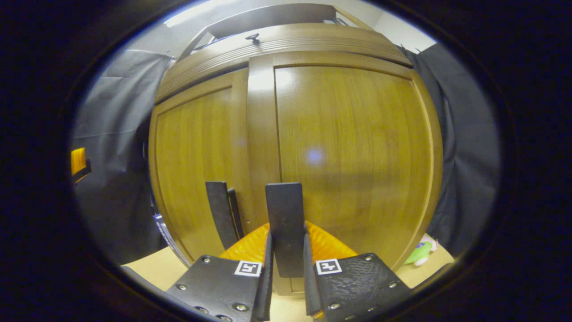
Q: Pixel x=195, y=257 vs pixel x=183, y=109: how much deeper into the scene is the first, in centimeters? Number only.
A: 4.9
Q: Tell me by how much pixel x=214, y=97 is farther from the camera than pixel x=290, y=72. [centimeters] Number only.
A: 2.7
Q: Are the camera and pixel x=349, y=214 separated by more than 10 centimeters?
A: Yes
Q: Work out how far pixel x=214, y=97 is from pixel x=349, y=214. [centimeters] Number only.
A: 25.9
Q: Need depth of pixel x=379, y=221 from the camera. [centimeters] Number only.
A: 14.7
